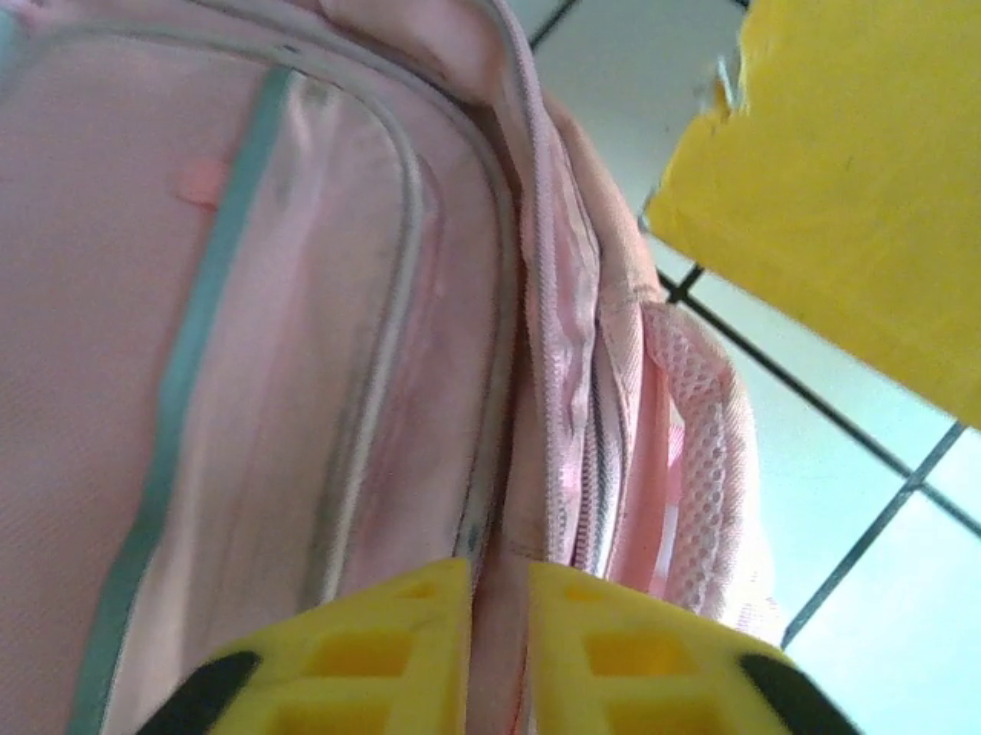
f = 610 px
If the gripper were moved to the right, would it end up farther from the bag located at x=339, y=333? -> Yes
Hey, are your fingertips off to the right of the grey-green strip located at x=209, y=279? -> Yes
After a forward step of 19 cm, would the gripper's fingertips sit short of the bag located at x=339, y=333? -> No
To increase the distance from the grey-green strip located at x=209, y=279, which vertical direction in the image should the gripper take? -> down
